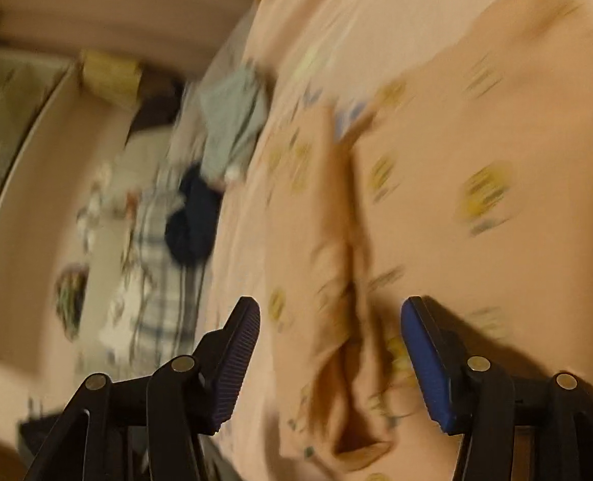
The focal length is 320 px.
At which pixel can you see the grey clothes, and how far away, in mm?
(232, 118), 617 mm

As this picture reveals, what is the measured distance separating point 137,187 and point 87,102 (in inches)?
32.86

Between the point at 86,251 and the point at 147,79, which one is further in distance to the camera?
the point at 147,79

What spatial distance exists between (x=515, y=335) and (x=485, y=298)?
19 mm

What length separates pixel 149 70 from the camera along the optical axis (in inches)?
53.99

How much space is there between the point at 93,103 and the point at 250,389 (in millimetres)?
1810

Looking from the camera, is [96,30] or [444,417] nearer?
[444,417]

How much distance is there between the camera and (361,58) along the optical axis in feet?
0.82

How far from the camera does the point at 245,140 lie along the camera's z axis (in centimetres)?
58.8

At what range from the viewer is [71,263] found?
1.19m

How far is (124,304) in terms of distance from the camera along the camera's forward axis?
34.13 inches

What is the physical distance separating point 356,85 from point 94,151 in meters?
1.61

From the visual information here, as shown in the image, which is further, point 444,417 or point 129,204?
point 129,204

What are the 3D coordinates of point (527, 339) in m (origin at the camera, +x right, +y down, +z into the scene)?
(0.073, 0.034, 0.078)

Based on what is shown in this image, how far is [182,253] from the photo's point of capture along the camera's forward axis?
2.720 feet

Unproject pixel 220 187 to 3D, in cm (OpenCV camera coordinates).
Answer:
(-18.3, -12.4, 72.8)

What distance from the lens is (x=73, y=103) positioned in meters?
1.36

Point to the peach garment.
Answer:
(513, 128)

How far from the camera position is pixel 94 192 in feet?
4.21
